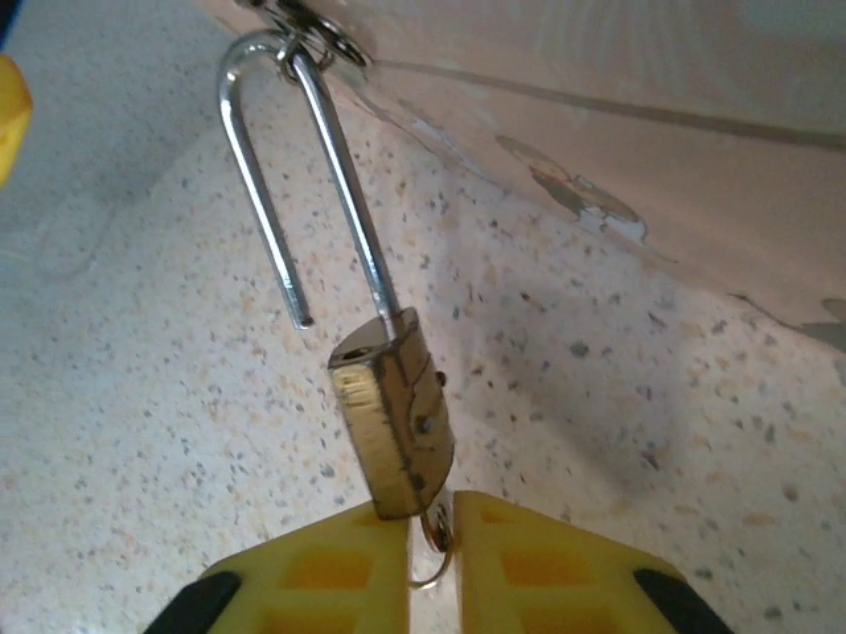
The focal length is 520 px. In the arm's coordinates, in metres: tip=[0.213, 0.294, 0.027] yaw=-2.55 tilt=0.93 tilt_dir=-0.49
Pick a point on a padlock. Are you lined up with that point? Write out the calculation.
Padlock: at (386, 379)
Spot straight below the gripper: (479, 511)
Offset right in the picture ≈ 0.009 m (measured in the arm's xy plane; from this camera angle, the point appears left of the landing spot)
Offset up in the picture ≈ 0.018 m
Picture right, in the arm's axes = (cos(yaw), sin(yaw)) = (cos(-2.55), sin(-2.55)) = (-0.830, -0.558)
Picture up, in the arm's axes = (-sin(yaw), cos(yaw)) = (0.558, -0.830)
Move = offset right * picture right + offset up * picture up = 0.009 * (-0.830, -0.558) + 0.018 * (0.558, -0.830) = (0.003, -0.020) m
Goal = tip + move = (0.213, 0.294) + (0.003, -0.020) = (0.216, 0.274) m
Distance to move = sqrt(0.003^2 + (-0.020)^2) = 0.02022 m
Lined up (within 0.02 m)? 0.02022 >= 0.02, so no
